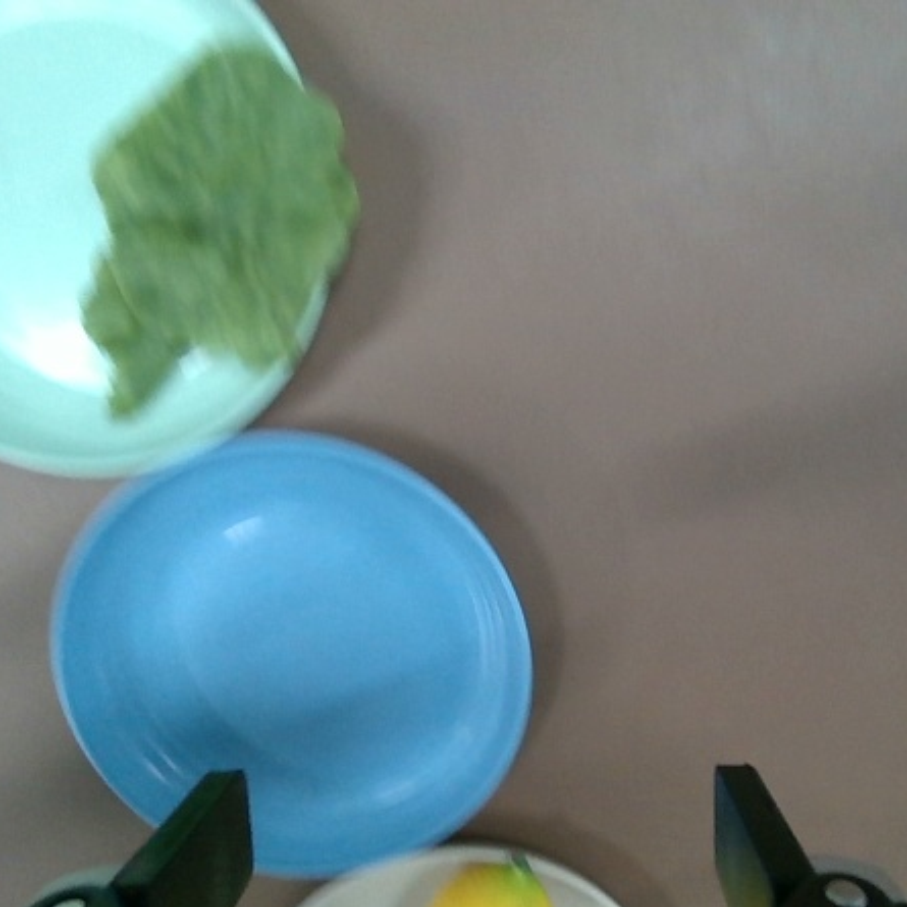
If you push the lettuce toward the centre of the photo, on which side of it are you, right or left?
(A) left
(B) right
(A) left
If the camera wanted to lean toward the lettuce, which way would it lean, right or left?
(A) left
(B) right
(A) left
